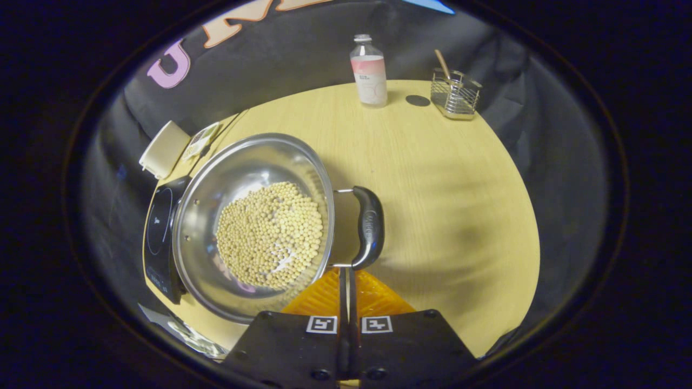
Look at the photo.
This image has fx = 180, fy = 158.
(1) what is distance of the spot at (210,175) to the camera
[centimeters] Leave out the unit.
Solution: 22.2
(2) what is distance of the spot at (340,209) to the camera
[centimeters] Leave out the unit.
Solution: 22.8
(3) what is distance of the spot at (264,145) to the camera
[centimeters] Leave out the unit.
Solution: 21.4
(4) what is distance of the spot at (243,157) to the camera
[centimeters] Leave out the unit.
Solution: 22.8
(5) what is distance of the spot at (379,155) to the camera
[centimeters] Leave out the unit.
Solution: 26.2
